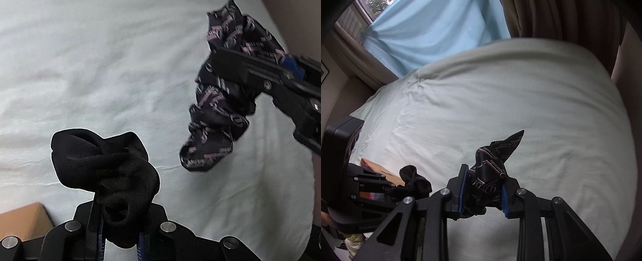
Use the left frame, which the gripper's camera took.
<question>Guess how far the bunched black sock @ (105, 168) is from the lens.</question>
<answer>87 millimeters, roughly.</answer>
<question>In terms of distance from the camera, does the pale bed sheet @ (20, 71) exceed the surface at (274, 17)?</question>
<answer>No.</answer>
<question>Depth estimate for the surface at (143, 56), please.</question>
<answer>Maybe 201 millimeters.</answer>
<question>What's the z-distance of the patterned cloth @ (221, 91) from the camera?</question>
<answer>Estimated at 109 millimeters.</answer>
